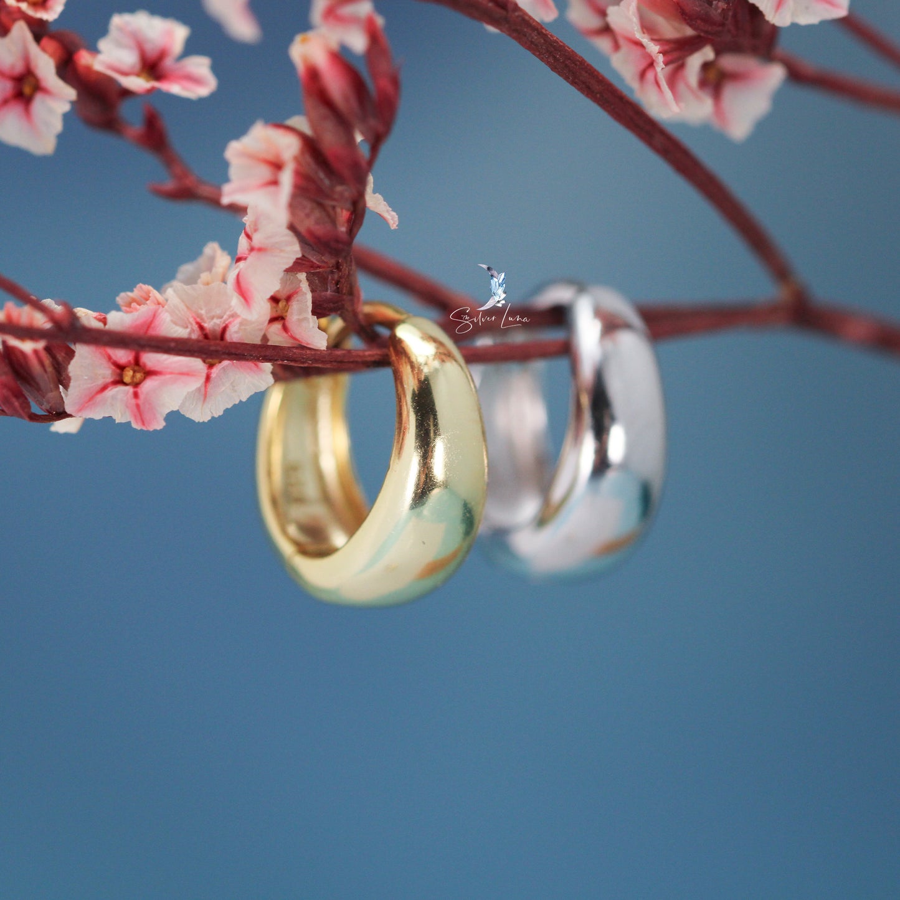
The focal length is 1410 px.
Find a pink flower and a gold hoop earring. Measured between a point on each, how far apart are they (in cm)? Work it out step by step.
Pink flower: pixel (132, 374), depth ≈ 5.9 cm
Gold hoop earring: pixel (408, 492), depth ≈ 6.2 cm
Gap in the image plane ≈ 1.3 cm
Depth gap = 6.2 - 5.9 = 0.3 cm
Total distance = √(gap in the image plane² + depth gap²) = √(1.3² + 0.3²) = 1.3 cm
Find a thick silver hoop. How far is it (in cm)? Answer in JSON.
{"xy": [592, 441], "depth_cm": 7.1}
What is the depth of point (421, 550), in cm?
6.2
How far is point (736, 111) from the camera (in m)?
0.073
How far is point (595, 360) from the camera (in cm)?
7.2
